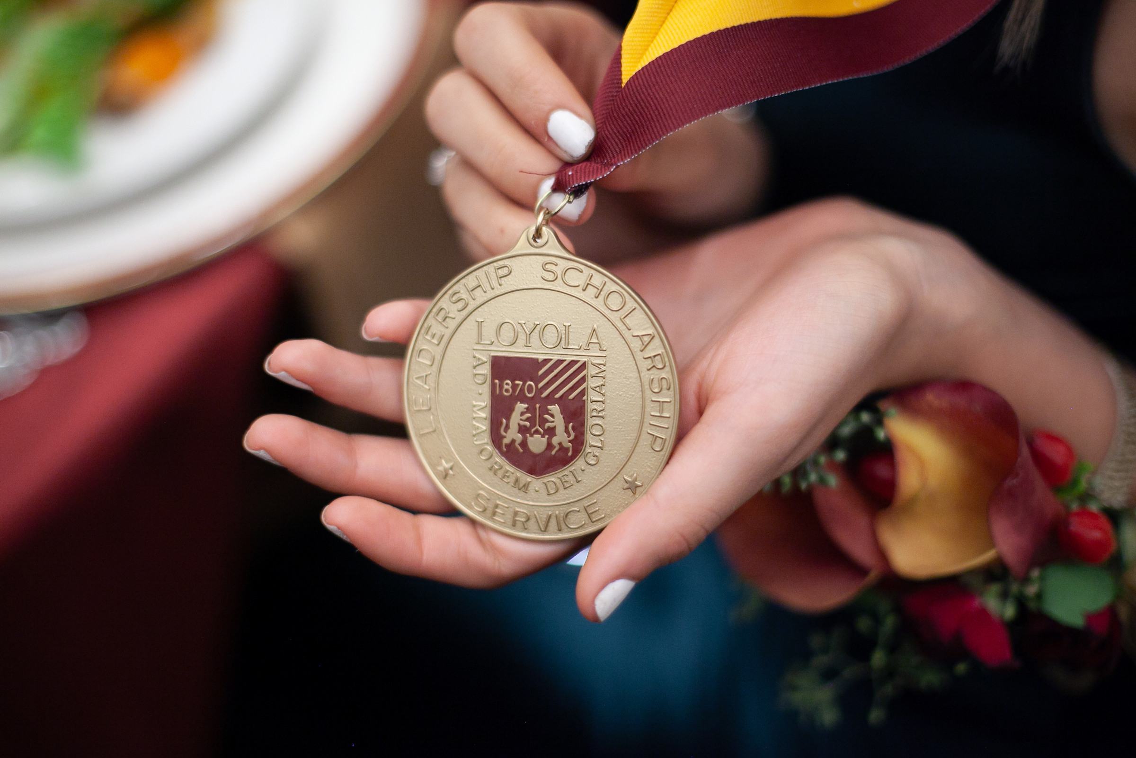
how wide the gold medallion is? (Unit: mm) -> Looks like 61 mm.
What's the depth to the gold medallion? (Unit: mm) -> About 180 mm from the camera.
